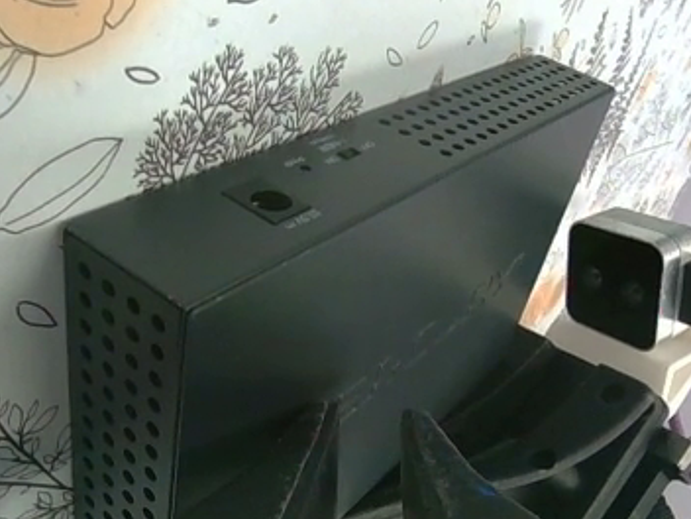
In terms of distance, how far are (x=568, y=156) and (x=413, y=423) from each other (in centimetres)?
10.9

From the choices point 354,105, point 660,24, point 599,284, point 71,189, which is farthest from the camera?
point 660,24

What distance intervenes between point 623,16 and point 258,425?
0.217 m

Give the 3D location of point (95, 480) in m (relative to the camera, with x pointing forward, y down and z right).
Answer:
(0.130, 0.038, -0.043)

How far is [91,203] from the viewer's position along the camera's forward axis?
0.364ft

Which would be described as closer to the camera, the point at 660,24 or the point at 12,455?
the point at 12,455

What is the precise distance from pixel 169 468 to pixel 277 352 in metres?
0.024

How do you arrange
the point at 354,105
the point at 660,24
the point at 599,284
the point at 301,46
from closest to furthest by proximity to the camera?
the point at 301,46 → the point at 354,105 → the point at 599,284 → the point at 660,24

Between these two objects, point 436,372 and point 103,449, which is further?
point 436,372

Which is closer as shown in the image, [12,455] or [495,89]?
[12,455]

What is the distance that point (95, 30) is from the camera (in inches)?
3.88

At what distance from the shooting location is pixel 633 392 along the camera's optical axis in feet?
0.773

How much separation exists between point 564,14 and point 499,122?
0.075 meters

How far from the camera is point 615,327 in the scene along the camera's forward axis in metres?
0.274

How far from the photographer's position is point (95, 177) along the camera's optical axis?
10.9cm

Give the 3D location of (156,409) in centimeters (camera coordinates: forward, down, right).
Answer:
(11.1, 2.2, -2.7)

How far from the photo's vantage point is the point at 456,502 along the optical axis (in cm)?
9.1

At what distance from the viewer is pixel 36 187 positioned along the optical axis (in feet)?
0.334

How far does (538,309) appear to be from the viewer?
401 millimetres

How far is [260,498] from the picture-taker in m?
0.092

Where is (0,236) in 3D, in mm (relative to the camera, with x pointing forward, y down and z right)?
(100, -3, -44)

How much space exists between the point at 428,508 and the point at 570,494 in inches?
6.05
